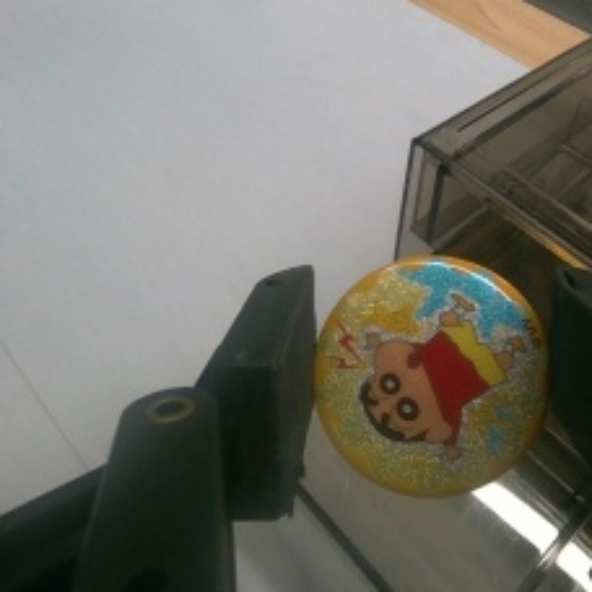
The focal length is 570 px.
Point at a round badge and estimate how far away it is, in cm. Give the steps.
Pixel: (432, 341)
Opposite edges: (429, 258), (429, 494)
Apparent span = 494 - 258 = 236 px
Real span ≈ 3.6 cm
Distance from the camera = focal length * real span / apparent span = 570 * 3.6 / 236 = 8.7 cm
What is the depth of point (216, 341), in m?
0.214
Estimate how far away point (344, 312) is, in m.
0.088
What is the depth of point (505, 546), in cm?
17.8
